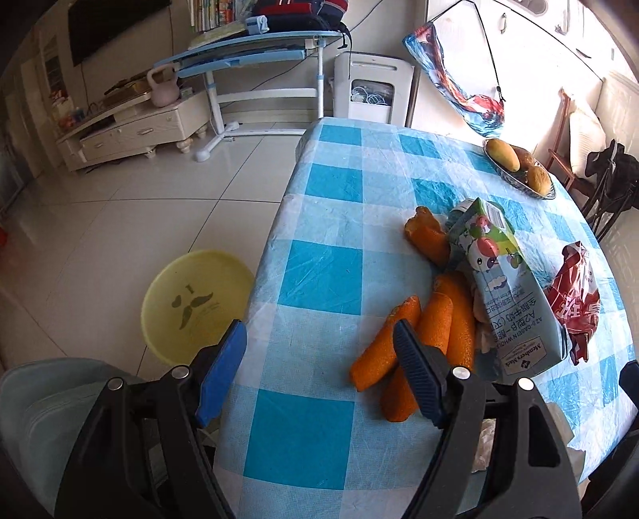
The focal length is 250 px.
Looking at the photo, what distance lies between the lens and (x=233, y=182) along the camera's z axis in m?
0.962

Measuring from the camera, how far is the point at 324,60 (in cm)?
89.5

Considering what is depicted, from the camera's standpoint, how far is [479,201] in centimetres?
14.1

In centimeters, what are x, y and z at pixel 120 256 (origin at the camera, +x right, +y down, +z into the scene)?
(-76.7, -0.9, 72.9)

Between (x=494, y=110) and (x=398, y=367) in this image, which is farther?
(x=494, y=110)

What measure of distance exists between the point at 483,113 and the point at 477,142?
0.209 metres

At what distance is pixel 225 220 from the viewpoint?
0.823m

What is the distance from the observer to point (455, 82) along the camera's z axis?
2.479ft

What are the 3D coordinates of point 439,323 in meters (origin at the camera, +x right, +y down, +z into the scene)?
(0.070, 0.037, 0.127)

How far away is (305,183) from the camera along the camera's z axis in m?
0.237

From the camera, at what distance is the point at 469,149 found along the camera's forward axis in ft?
1.023

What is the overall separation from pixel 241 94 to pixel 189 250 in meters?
0.880

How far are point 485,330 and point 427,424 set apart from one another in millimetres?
70

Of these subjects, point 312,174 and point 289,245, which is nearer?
point 289,245

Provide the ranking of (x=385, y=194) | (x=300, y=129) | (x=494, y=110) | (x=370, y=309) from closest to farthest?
1. (x=370, y=309)
2. (x=385, y=194)
3. (x=494, y=110)
4. (x=300, y=129)

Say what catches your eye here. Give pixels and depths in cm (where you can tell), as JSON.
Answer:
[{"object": "yellow basin", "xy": [196, 304], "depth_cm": 48.8}, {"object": "fruit bowl", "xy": [519, 168], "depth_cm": 28.3}, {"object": "milk carton", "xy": [507, 296], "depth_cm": 11.5}, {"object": "chair", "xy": [599, 188]}, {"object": "red wrapper", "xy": [575, 296]}]

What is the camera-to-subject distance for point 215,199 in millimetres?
898

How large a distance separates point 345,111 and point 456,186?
100.9 cm
